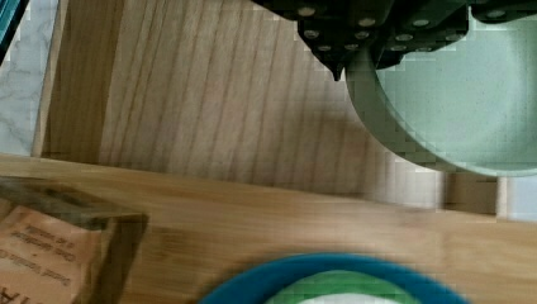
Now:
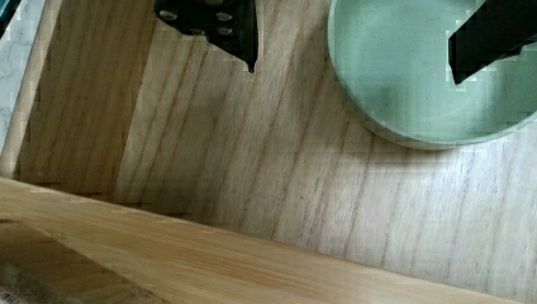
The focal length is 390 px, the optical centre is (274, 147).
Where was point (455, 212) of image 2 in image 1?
[312, 162]
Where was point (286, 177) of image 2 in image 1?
[209, 150]
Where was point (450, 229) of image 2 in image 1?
[309, 173]
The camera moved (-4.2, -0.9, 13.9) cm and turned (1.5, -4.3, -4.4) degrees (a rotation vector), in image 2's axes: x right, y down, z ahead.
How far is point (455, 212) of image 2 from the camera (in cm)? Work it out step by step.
Same point in image 1: (312, 162)
Lens distortion: small
Corrected for the turn = (312, 162) rotated by (-1.5, 4.3, 4.4) degrees = (340, 176)
Shift in x = 340 − 455 = -115 px
Pixels from centre = 340 − 274 = 66 px
Depth = (focal length × move right − pixels from centre × move ahead) ÷ shift = (390 × (-4.2) − 66 × 13.9) ÷ (-115) = (-1638 − 917.4) ÷ (-115) = -2555.4 ÷ (-115) = 22.2 cm
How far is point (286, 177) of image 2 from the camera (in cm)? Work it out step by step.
Same point in image 1: (209, 150)
Lens distortion: small
Corrected for the turn = (209, 150) rotated by (-1.5, 4.3, 4.4) degrees = (238, 156)
Shift in x = 238 − 286 = -48 px
Pixels from centre = 238 − 274 = -36 px
Depth = (focal length × move right − pixels from centre × move ahead) ÷ shift = (390 × (-4.2) − (-36) × 13.9) ÷ (-48) = (-1638 − (-500.4)) ÷ (-48) = -1137.6 ÷ (-48) = 23.7 cm
